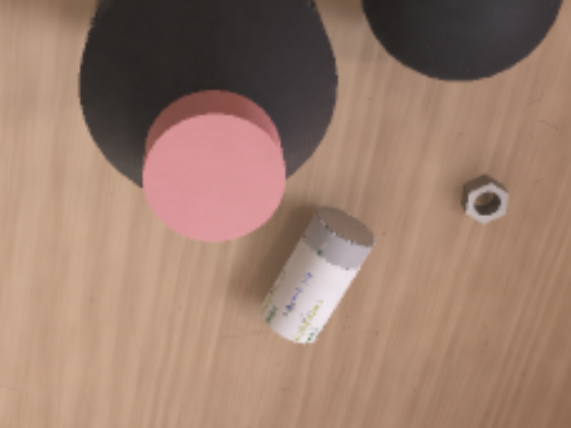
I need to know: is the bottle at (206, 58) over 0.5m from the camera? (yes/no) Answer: No
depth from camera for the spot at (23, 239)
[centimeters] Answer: ~40.3cm
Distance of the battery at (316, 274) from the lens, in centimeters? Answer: ~39.4cm
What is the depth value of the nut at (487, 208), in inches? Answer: ~16.2in
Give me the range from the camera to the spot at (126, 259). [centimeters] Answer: ~41.2cm
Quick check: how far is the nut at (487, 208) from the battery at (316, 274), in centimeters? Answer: ~7.6cm
